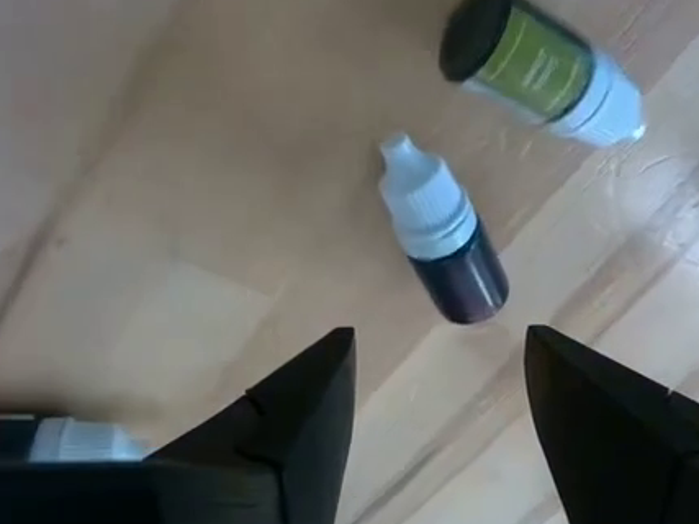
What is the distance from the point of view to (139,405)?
0.144 meters

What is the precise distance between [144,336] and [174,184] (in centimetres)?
4.1

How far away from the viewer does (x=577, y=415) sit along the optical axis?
3.10 inches

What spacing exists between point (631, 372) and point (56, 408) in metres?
0.133

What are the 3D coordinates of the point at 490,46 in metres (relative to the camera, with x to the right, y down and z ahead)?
(0.024, -0.036, 0.088)

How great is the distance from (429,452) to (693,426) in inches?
5.16

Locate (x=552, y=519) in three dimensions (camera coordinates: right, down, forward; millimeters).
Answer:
(92, 117, 231)

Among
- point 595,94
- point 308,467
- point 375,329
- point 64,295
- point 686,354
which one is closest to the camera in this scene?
point 308,467

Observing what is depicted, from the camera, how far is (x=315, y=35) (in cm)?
9.9

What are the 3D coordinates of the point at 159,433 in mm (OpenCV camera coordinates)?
(-52, 47, 151)

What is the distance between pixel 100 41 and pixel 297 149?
0.039 meters

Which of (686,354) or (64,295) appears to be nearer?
(64,295)

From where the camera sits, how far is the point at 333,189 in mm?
118

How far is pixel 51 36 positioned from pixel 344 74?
0.050m

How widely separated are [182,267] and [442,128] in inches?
2.57

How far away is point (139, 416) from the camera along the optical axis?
146 mm

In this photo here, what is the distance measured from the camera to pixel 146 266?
0.396 ft

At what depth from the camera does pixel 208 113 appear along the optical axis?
0.341ft

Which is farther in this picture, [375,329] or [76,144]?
[375,329]

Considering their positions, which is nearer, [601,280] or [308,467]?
[308,467]

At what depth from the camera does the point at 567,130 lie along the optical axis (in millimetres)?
104

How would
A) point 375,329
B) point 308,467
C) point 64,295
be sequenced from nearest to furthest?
point 308,467 → point 64,295 → point 375,329

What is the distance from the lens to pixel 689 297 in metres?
0.163
